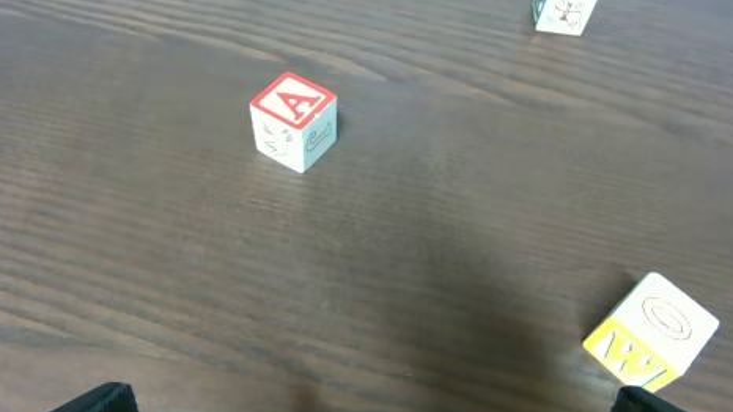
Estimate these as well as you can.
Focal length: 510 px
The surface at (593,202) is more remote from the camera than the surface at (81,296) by 1.9 inches.
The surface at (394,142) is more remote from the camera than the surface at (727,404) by 2.8 inches.
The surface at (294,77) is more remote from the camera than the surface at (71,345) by 2.1 inches.
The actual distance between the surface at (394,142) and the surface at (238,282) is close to 4.3 inches.
